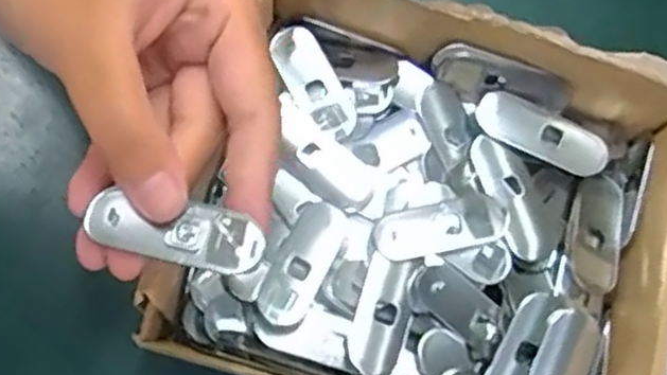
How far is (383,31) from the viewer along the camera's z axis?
11.56 inches

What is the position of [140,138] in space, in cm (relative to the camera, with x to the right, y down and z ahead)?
(-5.2, -1.3, 20.3)

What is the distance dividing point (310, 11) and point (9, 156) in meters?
0.14

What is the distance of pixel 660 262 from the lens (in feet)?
0.88

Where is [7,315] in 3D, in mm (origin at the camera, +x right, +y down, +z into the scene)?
(-134, 52, 305)

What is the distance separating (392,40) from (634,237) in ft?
0.38

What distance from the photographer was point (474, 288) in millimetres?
278

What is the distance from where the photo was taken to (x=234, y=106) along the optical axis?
8.55 inches

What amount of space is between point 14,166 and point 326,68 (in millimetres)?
138

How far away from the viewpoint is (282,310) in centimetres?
26.6

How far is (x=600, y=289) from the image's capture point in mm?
280

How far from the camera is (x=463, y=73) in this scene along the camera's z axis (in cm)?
29.7

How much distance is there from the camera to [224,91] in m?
0.22

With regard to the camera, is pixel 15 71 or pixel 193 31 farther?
pixel 15 71

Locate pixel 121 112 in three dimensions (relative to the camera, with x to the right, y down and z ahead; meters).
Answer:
(-0.057, -0.020, 0.201)

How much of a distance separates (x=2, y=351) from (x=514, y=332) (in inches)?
7.85

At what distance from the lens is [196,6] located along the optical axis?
8.36 inches

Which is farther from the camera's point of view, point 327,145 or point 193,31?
point 327,145

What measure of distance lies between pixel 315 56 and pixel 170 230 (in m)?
0.12

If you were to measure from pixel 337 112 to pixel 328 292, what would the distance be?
0.07 m
